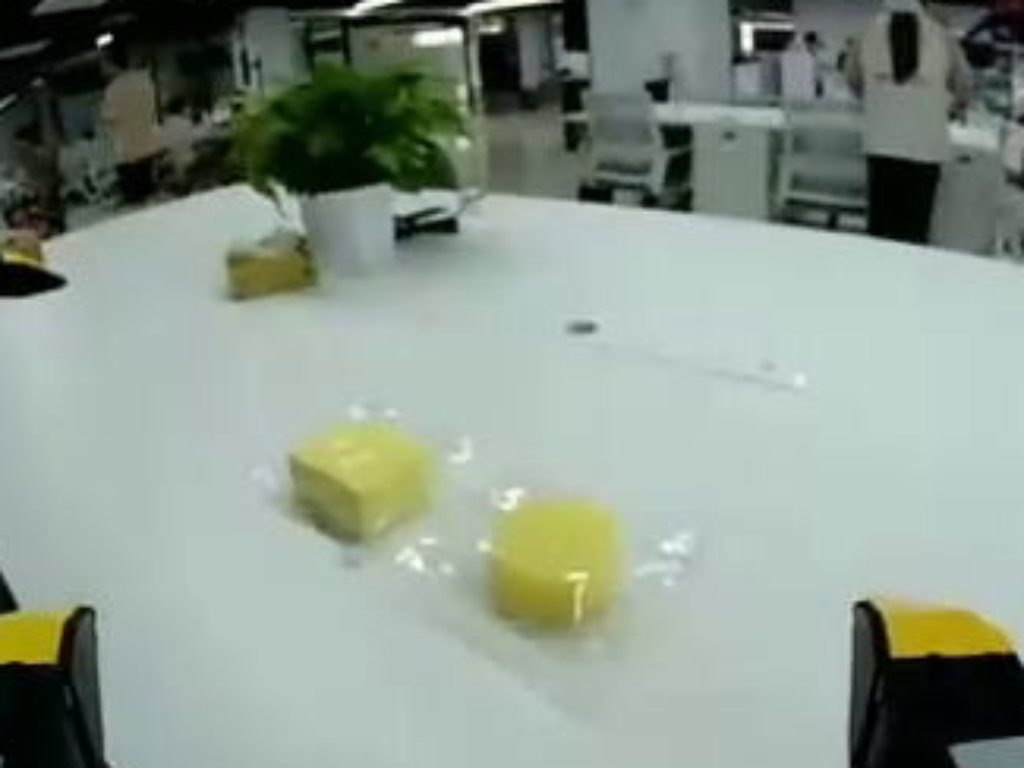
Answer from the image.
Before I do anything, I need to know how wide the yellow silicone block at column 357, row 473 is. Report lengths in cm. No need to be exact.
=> About 10 cm.
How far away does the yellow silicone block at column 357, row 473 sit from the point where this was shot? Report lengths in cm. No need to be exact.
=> About 42 cm.
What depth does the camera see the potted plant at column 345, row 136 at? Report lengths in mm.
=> About 906 mm.
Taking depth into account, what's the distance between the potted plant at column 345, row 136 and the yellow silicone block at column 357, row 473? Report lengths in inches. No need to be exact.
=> About 24 in.
